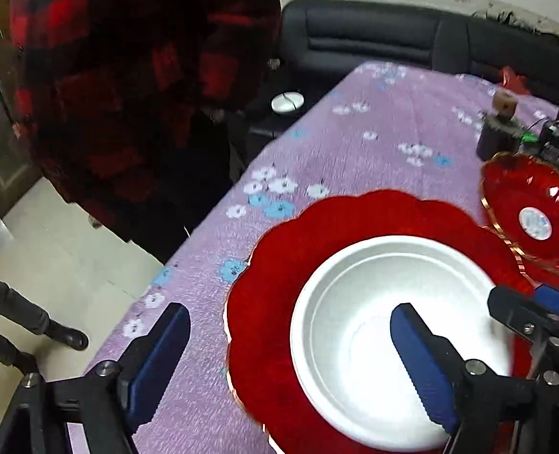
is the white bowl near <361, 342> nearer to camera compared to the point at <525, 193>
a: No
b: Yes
b
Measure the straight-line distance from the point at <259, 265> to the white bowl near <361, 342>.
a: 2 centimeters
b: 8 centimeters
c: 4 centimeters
b
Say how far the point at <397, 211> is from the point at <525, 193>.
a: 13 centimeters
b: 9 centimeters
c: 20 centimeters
c
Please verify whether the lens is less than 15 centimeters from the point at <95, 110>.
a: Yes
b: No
b
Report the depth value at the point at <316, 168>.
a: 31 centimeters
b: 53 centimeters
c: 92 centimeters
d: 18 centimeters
a
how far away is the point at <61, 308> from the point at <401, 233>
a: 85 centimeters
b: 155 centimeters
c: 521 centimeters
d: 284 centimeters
b
